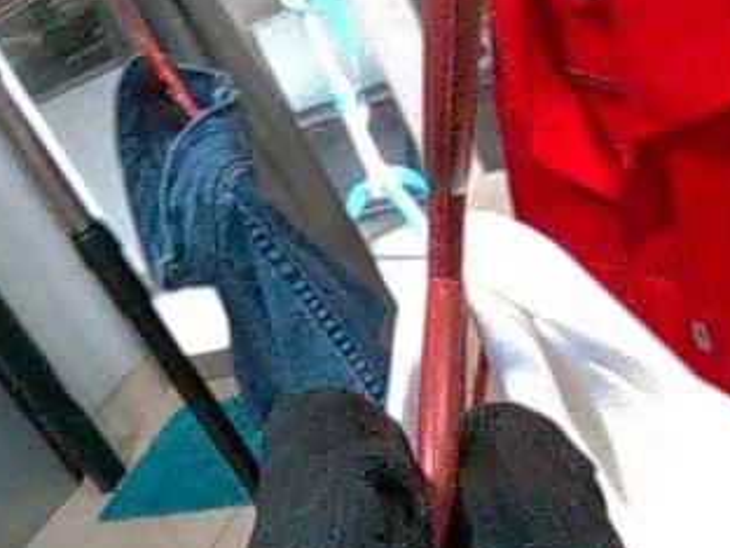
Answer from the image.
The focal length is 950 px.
By my estimate, pixel (565,85) is 51.0 cm from the camera.
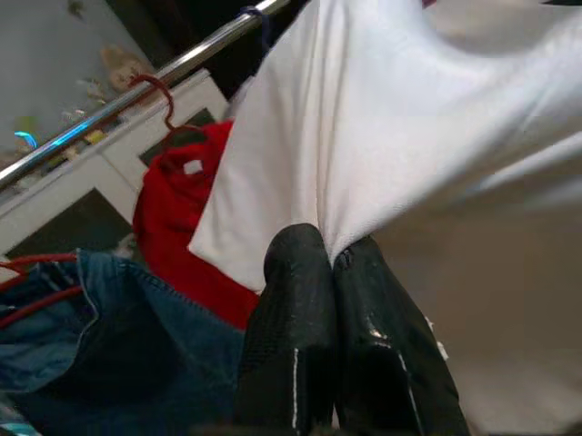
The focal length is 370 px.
By my estimate, pixel (53,137) is 41.6 cm from the camera.
